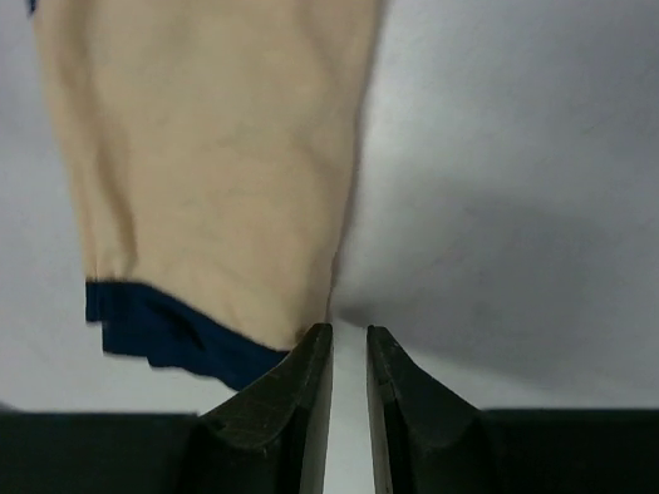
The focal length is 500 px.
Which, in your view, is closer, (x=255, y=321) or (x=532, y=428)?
(x=532, y=428)

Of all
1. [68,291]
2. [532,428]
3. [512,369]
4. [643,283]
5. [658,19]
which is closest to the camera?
[532,428]

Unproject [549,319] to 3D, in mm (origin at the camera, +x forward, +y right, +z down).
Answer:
(136, 62, 20)

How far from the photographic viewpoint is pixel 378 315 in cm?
15.5

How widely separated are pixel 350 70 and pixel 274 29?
0.066 ft

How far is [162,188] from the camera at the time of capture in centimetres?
14.9

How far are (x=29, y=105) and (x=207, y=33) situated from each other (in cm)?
7.8

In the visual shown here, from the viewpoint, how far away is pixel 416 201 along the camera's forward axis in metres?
0.13

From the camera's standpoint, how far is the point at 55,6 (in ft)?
0.44

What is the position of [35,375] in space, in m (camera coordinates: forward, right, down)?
(0.237, -0.140, 0.061)

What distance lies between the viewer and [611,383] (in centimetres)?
13.9

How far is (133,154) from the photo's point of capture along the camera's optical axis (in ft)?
0.48

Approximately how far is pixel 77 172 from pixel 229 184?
5.3 cm

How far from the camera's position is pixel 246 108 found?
128 millimetres

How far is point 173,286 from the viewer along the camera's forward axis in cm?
16.5

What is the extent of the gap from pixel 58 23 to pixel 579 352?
0.17 meters

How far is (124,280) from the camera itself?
6.68 inches

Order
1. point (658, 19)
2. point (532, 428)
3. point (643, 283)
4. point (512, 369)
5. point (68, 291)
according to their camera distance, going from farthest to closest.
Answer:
1. point (68, 291)
2. point (512, 369)
3. point (643, 283)
4. point (658, 19)
5. point (532, 428)

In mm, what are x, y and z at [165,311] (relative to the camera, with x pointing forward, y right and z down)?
(168, -55, 22)

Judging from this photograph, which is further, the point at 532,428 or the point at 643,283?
the point at 643,283

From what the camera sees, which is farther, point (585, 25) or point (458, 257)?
point (458, 257)
